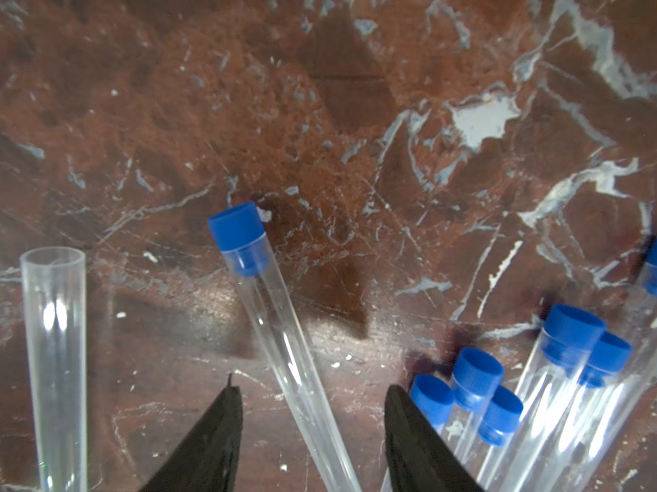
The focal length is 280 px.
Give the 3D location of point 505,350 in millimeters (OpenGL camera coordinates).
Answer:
(74, -41, -122)

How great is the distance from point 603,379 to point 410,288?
0.273ft

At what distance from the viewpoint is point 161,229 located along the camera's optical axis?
9.1cm

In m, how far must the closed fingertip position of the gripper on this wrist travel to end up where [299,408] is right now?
0.030

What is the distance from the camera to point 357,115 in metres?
0.088

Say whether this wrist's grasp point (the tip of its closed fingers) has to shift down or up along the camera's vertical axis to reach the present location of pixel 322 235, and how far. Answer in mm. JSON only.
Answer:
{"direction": "up", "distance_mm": 53}

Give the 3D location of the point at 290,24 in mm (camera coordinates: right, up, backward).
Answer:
(-11, 60, -78)

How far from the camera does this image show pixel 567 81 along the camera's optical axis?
0.093 metres

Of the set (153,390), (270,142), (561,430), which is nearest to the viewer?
(270,142)

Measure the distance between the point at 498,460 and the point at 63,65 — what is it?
8.80 inches

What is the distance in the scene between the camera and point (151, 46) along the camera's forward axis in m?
0.076

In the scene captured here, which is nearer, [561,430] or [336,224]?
[336,224]

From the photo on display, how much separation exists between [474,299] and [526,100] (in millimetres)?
67

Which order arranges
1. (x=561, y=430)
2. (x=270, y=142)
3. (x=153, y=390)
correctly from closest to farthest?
(x=270, y=142) < (x=153, y=390) < (x=561, y=430)

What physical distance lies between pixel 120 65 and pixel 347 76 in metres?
0.066

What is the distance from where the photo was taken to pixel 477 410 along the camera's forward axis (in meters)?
0.114

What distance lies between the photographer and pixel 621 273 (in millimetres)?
117

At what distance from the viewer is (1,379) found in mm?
100

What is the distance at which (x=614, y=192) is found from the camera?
0.106 meters

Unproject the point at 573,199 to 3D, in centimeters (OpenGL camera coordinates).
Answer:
(8.7, 1.6, -10.5)

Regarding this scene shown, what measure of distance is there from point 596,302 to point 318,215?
0.392ft

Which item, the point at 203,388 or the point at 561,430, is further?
the point at 561,430

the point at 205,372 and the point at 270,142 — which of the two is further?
the point at 205,372

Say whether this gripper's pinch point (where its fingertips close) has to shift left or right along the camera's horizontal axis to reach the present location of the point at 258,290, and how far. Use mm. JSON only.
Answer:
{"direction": "left", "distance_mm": 20}

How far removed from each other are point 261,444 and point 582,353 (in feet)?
0.439

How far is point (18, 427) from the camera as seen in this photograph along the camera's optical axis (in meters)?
0.107

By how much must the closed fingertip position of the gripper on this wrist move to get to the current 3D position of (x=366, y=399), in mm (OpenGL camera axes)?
(22, -13, -27)
